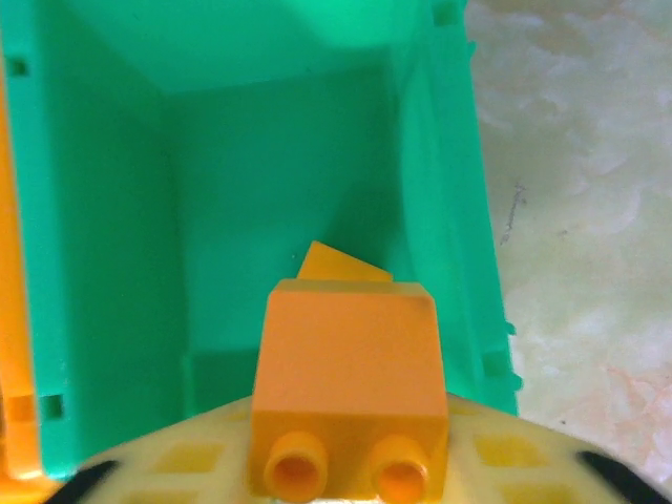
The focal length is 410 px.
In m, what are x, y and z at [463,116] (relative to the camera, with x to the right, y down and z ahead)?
(0.031, -0.034, 0.102)

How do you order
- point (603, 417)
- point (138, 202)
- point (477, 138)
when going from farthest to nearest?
point (603, 417) > point (138, 202) > point (477, 138)

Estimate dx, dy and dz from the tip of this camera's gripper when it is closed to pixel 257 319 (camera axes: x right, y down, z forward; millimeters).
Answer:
(-37, -7, 86)

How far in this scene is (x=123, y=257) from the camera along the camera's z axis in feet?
0.434

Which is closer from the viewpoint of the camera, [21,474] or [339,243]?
[21,474]

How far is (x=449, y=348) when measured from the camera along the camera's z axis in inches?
4.74

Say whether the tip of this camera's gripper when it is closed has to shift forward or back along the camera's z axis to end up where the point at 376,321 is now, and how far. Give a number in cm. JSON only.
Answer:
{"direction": "back", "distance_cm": 1.7}

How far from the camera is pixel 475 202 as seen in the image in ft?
0.335

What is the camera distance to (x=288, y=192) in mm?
179

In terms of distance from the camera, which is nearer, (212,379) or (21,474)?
(21,474)

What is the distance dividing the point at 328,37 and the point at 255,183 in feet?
0.216

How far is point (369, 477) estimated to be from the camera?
0.067 meters

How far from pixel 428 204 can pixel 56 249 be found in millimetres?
103

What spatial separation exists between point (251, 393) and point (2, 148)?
124 millimetres

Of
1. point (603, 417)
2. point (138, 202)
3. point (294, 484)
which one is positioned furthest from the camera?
point (603, 417)

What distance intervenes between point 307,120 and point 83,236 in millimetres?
102

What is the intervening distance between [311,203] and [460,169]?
0.087 metres

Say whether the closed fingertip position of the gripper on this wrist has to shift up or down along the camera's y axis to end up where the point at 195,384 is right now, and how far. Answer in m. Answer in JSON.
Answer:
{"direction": "down", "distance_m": 0.021}

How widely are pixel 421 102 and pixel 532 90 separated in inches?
3.55

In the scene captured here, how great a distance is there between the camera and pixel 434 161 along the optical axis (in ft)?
0.367

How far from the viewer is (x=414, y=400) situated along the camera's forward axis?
0.066 meters

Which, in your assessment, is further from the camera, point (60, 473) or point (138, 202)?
point (138, 202)

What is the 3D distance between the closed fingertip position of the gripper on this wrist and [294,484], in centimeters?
2.9

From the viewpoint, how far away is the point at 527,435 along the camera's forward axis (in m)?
0.069

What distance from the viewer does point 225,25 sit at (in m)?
0.137

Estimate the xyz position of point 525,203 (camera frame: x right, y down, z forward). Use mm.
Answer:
(82, -22, 178)

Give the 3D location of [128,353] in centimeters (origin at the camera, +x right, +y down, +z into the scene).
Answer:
(-6.7, 3.2, 12.9)
